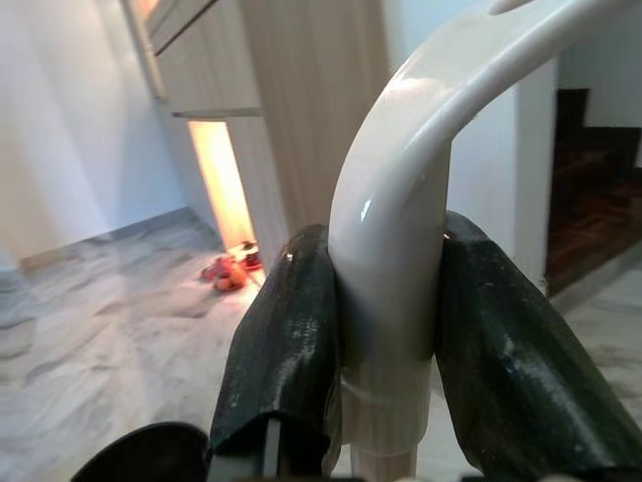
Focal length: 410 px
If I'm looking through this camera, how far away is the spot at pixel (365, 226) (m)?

Depth: 0.065 m.

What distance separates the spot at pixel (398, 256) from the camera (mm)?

Somewhere near 66 mm.

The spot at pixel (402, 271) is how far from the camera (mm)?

Depth: 68 mm.

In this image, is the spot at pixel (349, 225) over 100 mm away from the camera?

No

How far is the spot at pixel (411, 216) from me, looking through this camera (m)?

0.064 m, roughly.

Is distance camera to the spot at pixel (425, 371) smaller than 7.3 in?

Yes

